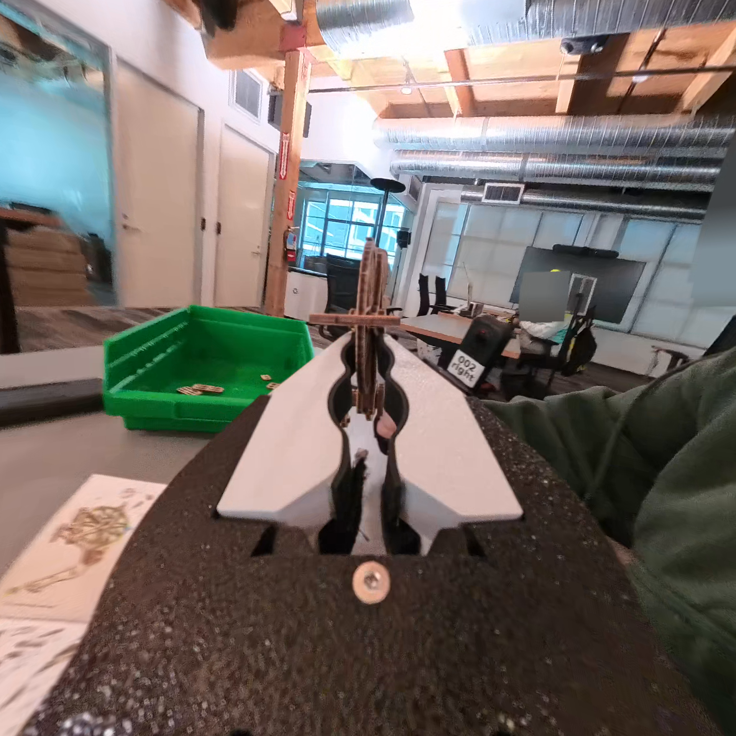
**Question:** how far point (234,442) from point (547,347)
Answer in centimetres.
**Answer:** 329.9 centimetres

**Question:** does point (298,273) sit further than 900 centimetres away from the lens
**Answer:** No

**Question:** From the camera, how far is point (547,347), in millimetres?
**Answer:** 2891 millimetres

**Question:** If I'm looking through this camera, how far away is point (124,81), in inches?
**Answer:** 118.7 inches

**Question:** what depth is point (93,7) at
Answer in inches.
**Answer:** 104.7 inches

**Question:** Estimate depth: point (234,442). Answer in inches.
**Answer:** 3.1 inches

